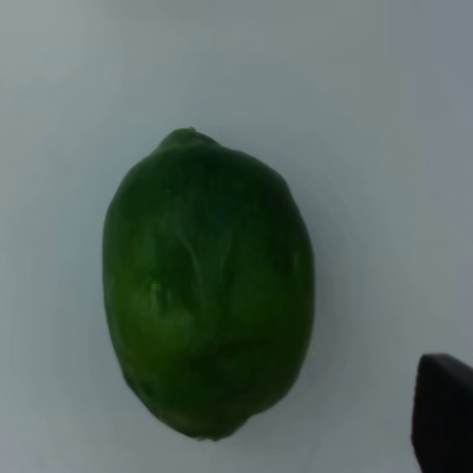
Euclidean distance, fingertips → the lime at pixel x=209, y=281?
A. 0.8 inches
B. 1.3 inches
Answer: B.
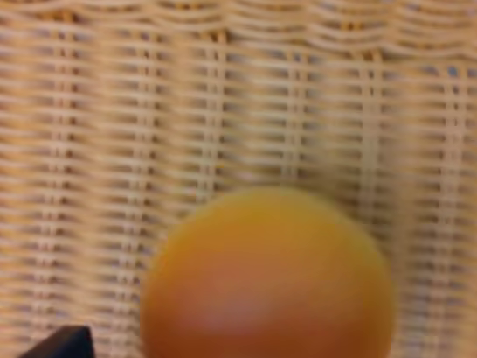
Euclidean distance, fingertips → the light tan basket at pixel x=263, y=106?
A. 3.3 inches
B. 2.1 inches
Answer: A.
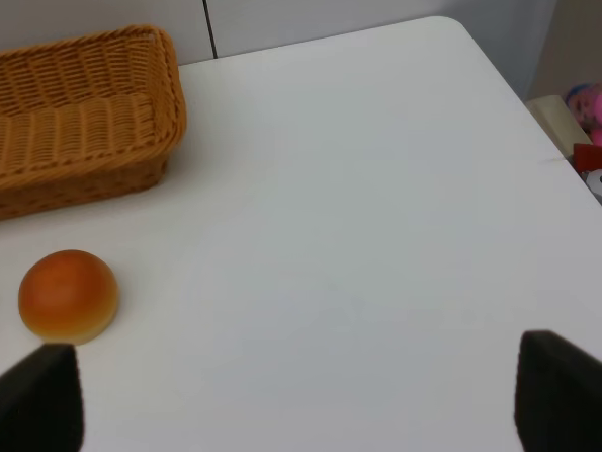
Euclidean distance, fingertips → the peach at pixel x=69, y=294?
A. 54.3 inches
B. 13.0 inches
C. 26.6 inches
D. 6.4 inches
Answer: B.
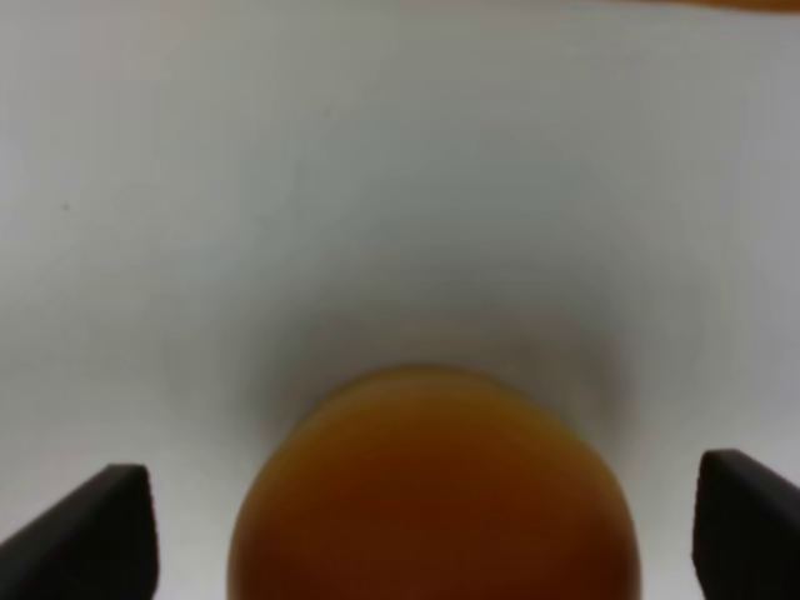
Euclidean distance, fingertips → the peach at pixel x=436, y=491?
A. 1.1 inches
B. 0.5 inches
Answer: B.
